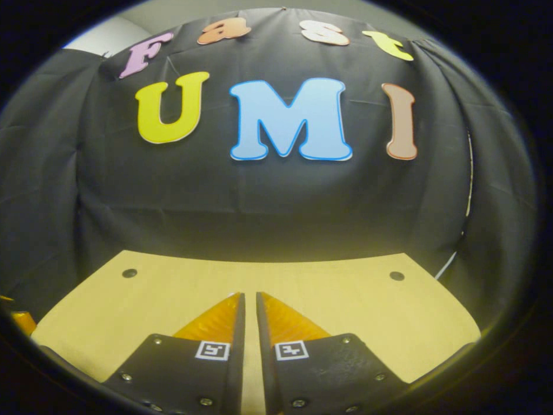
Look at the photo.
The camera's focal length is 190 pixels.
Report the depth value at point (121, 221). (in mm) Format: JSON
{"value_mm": 582}
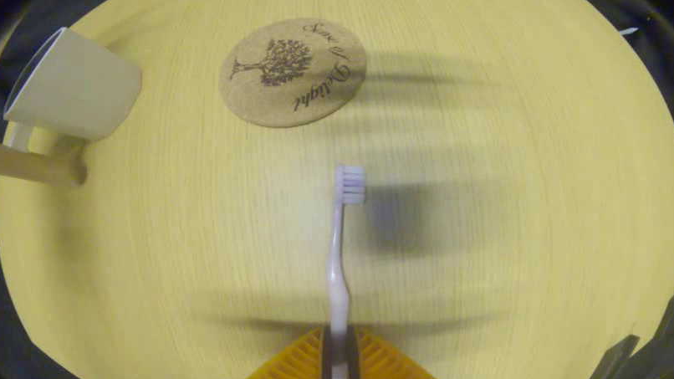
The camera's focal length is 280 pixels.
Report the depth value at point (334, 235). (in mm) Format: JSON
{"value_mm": 133}
